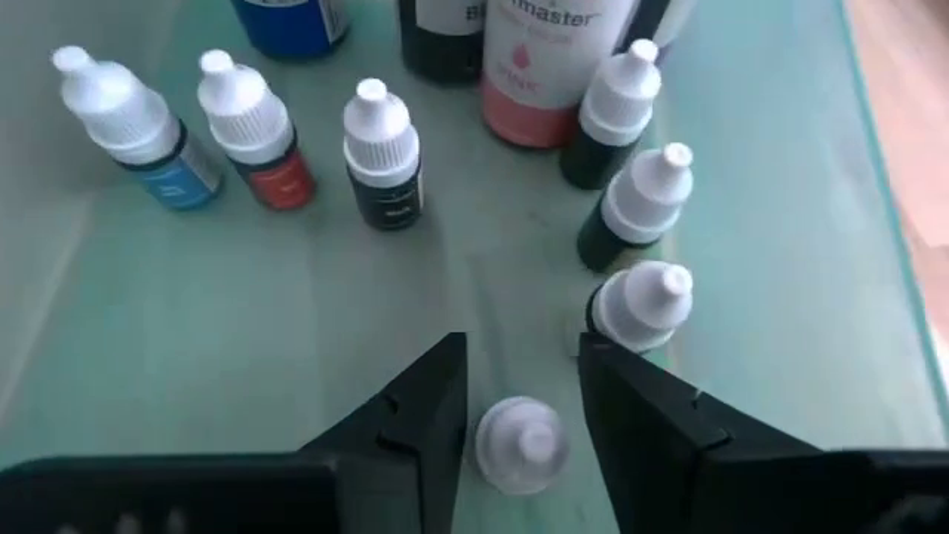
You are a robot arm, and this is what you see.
<question>What is the fingertip distance to the green tray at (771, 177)?</question>
<answer>11.8 centimetres.</answer>
<question>what in-plane offset gets the end effector aligned with the white cap in the wrist cam view</question>
<answer>Left 0.3 centimetres, then down 0.8 centimetres.</answer>
<question>Guess how far the white cap is from the lens.</question>
<answer>9.4 centimetres.</answer>
